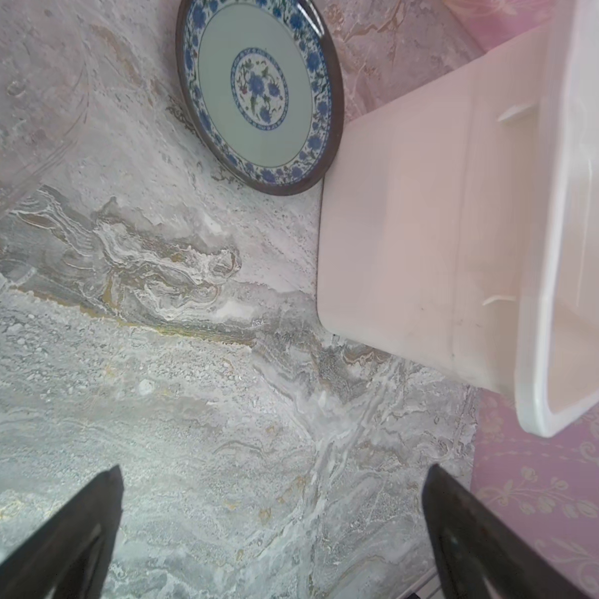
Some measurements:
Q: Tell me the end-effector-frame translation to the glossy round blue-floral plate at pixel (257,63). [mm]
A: Travel 7 millimeters to the left, 120 millimeters up and 244 millimeters forward.
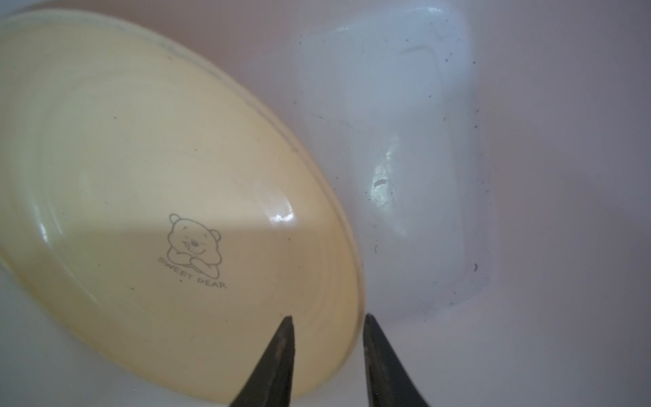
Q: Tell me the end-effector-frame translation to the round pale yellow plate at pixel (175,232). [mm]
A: Travel 94 millimeters to the left, 5 millimeters up and 59 millimeters forward.
